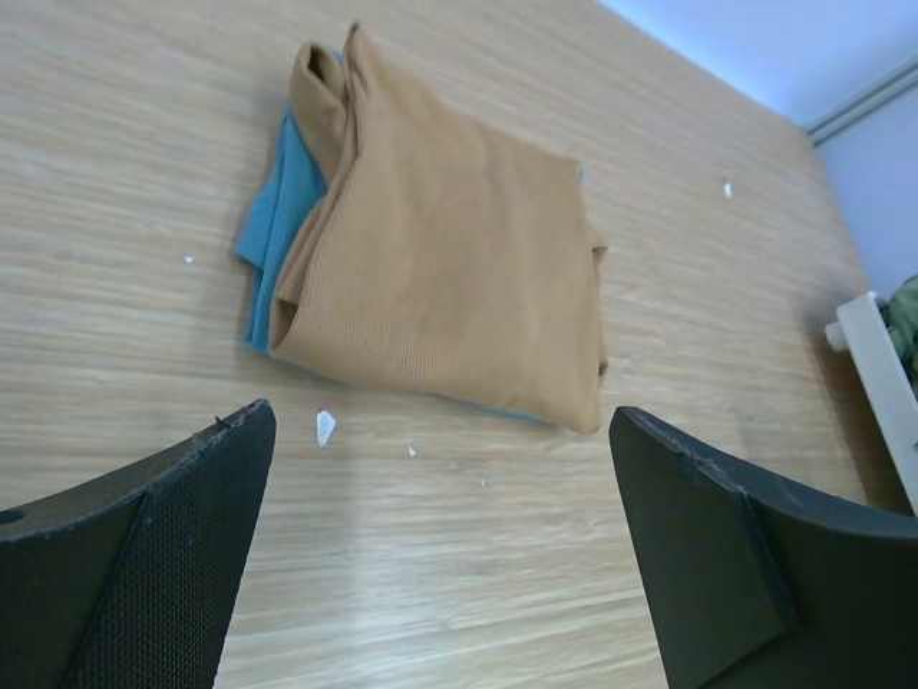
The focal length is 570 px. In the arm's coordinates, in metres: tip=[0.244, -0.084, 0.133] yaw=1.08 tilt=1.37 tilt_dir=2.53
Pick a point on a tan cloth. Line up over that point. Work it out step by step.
Tan cloth: pixel (438, 276)
Going straight down, the gripper lands at: (300, 499)
Gap right in the image ≈ 0.036 m
Gap up in the image ≈ 0.096 m
Image right, in the arm's axes = (cos(yaw), sin(yaw)) = (cos(1.08), sin(1.08)) = (0.471, 0.882)
Image up, in the arm's axes = (-sin(yaw), cos(yaw)) = (-0.882, 0.471)
Move = gap right × image right + gap up × image up = 0.036 × (0.471, 0.882) + 0.096 × (-0.882, 0.471) = (-0.068, 0.077) m
Target = tip + move = (0.244, -0.084) + (-0.068, 0.077) = (0.176, -0.007) m
Length of the move = √((-0.068)² + 0.077²) = 0.103 m
Lined up to begin with (within 0.02 m)? 0.103 ≥ 0.02, so no
